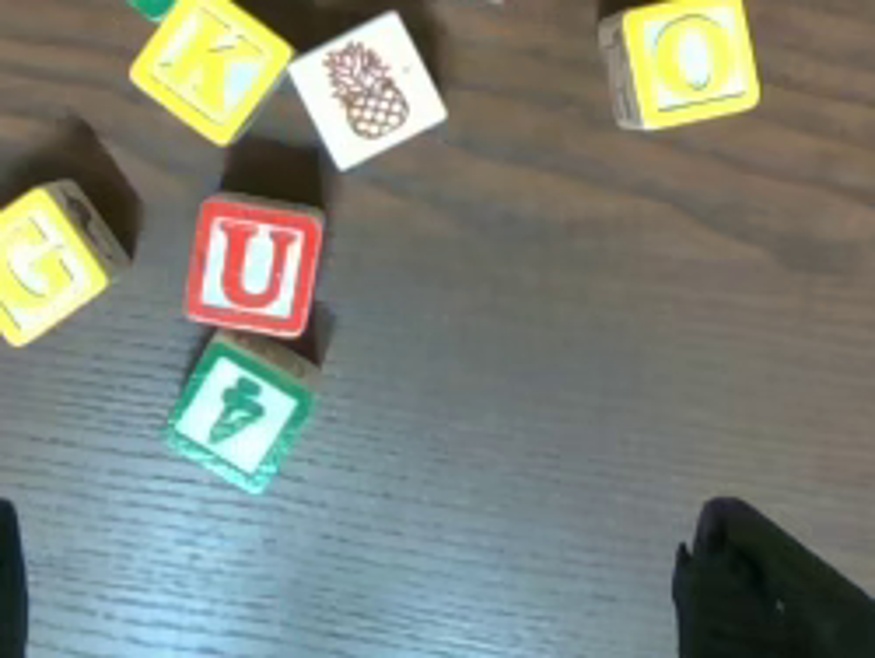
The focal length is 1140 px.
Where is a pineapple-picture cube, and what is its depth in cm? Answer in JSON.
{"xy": [372, 96], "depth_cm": 27.8}
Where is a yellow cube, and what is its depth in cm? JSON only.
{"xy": [215, 57], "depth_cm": 27.9}
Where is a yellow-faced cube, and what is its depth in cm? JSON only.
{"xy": [673, 43], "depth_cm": 27.7}
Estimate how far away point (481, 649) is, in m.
0.316
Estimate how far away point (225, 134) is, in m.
0.280
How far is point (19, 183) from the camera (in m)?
0.312
